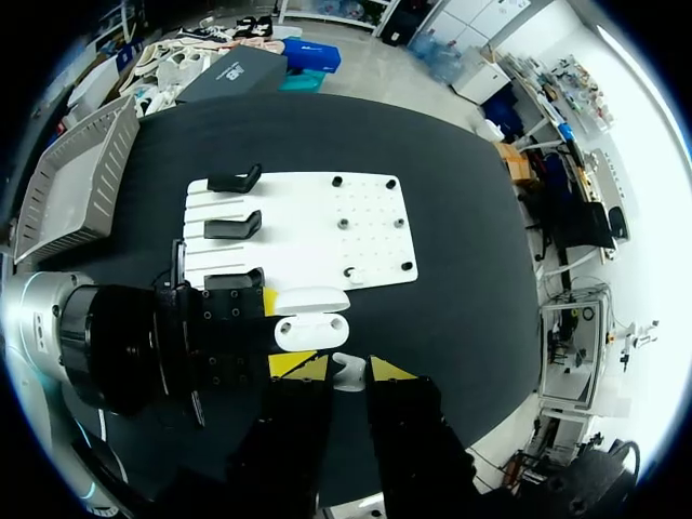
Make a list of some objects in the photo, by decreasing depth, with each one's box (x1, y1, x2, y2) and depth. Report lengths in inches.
- cardboard box: [493, 143, 534, 183]; 60.0 in
- white pegboard: [184, 172, 417, 290]; 11.0 in
- black plastic bracket: [208, 163, 263, 194]; 8.6 in
- black plastic bracket: [204, 210, 262, 240]; 8.3 in

